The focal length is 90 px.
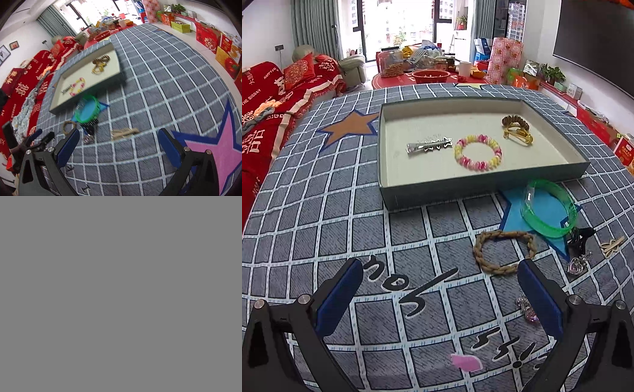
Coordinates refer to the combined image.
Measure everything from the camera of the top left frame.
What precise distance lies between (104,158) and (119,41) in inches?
17.48

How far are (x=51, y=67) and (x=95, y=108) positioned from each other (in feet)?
5.365

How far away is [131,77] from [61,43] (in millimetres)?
2407

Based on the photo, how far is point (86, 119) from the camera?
19.9 cm

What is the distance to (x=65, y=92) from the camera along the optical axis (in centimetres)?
32.9

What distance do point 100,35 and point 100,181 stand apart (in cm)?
108.3

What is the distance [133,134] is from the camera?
155 millimetres

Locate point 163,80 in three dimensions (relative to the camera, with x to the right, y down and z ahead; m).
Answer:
(0.098, -0.049, 0.179)

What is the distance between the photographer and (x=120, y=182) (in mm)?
119

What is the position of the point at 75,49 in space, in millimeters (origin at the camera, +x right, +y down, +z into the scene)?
(-997, -1247, 1725)

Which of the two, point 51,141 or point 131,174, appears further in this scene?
point 51,141

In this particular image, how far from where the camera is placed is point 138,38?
31.1 cm

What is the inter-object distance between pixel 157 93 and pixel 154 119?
0.055m

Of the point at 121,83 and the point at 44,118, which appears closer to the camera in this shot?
the point at 121,83

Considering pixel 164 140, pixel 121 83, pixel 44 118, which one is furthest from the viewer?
pixel 44 118

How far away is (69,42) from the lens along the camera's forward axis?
1633 mm

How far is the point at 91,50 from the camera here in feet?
1.450

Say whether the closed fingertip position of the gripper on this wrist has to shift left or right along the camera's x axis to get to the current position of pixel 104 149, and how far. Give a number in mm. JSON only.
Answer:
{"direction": "left", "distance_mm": 27}

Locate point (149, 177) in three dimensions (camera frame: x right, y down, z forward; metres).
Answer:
(0.050, 0.119, 0.107)

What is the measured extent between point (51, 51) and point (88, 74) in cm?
240.0

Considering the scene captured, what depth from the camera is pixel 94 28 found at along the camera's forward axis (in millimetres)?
1052

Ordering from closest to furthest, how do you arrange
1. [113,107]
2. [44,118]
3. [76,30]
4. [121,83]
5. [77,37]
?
[113,107] < [121,83] < [44,118] < [77,37] < [76,30]

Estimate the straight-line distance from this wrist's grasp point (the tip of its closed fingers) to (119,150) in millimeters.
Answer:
53

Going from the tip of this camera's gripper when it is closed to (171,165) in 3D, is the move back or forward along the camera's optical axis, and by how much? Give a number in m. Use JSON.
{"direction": "back", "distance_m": 0.026}

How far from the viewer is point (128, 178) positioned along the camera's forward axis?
4.71 inches

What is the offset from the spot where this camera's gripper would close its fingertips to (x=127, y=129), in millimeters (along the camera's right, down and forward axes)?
(16, 12, 35)

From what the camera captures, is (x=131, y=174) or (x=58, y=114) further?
(x=58, y=114)
